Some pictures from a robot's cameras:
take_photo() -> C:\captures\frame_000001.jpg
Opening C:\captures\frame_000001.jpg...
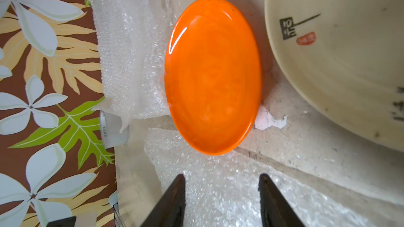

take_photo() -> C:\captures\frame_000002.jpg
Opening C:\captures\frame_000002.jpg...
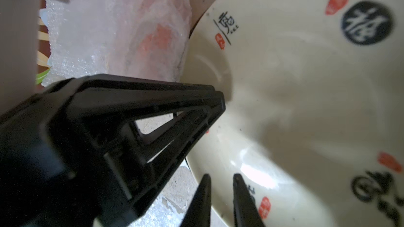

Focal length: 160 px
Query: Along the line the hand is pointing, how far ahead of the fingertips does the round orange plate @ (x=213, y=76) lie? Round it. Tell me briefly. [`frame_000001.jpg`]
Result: Roughly 0.11 metres ahead of the tips.
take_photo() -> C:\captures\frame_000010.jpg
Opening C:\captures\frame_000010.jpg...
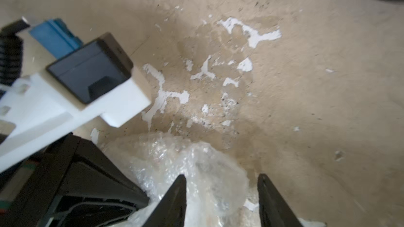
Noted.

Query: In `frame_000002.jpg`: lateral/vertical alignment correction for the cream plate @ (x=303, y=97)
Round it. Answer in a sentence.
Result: I'd say 0.05 metres right and 0.04 metres up.
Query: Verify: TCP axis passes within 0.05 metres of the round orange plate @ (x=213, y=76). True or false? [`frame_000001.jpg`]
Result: true
